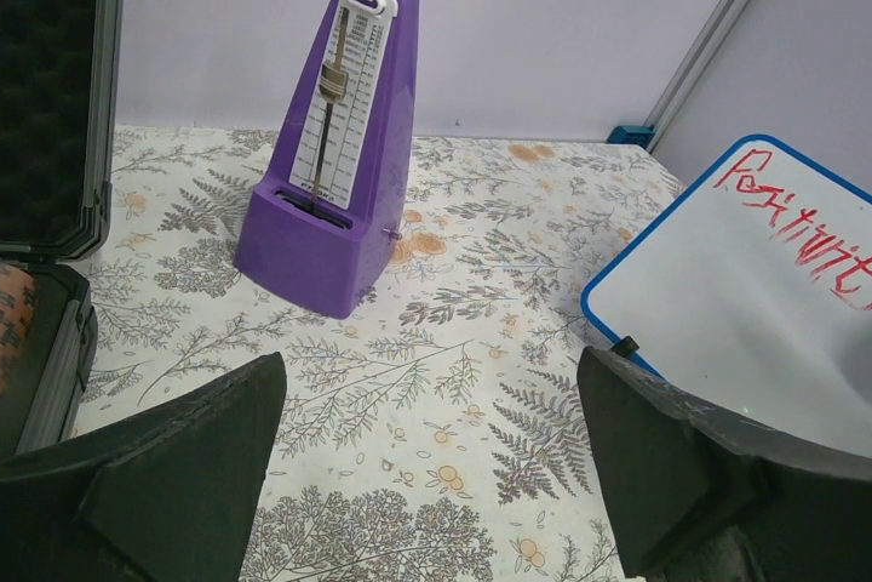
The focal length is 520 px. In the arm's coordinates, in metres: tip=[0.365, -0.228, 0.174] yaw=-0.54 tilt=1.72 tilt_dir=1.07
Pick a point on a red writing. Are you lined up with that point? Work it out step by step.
Red writing: at (865, 285)
Spot straight below the gripper: (334, 574)
Offset right in the image ≈ 0.333 m
Offset up in the image ≈ 0.182 m
Image right, in the arm's axes = (cos(yaw), sin(yaw)) = (cos(-0.54), sin(-0.54)) = (0.858, -0.514)
Image up, in the arm's axes = (-sin(yaw), cos(yaw)) = (0.514, 0.858)
Move = offset right * image right + offset up * image up = 0.333 * (0.858, -0.514) + 0.182 * (0.514, 0.858) = (0.379, -0.015) m
New position = tip + move = (0.365, -0.228) + (0.379, -0.015) = (0.744, -0.243) m
Distance to move = sqrt(0.379^2 + (-0.015)^2) = 0.379 m
Lined up (within 0.02 m)? 0.379 >= 0.02, so no
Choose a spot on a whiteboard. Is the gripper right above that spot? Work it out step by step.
Whiteboard: at (762, 291)
Spot straight below the gripper: (334, 574)
Offset right in the image ≈ 0.277 m
Offset up in the image ≈ 0.193 m
Image right, in the arm's axes = (cos(yaw), sin(yaw)) = (cos(-0.54), sin(-0.54)) = (0.858, -0.514)
Image up, in the arm's axes = (-sin(yaw), cos(yaw)) = (0.514, 0.858)
Move = offset right * image right + offset up * image up = 0.277 * (0.858, -0.514) + 0.193 * (0.514, 0.858) = (0.337, 0.023) m
New position = tip + move = (0.365, -0.228) + (0.337, 0.023) = (0.702, -0.205) m
Distance to move = sqrt(0.337^2 + 0.023^2) = 0.338 m
Lined up (within 0.02 m)? 0.338 >= 0.02, so no
